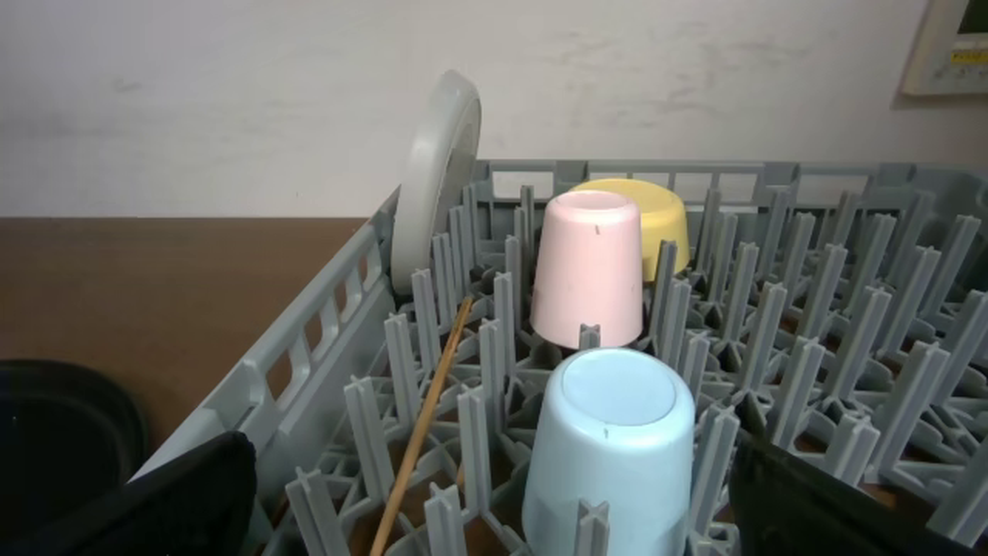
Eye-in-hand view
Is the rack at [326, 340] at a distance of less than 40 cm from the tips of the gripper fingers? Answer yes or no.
Yes.
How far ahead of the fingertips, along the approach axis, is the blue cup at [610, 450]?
Estimated 0.065 m.
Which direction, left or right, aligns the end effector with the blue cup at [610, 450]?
It's right for the blue cup at [610, 450].
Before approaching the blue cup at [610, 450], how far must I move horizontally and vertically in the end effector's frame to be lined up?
Move the gripper 0.043 m to the right and 0.059 m down.
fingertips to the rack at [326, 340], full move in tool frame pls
The fingertips will meet the rack at [326, 340] after a gripper-frame move of 0.102 m to the left, 0.093 m down and 0.192 m forward.
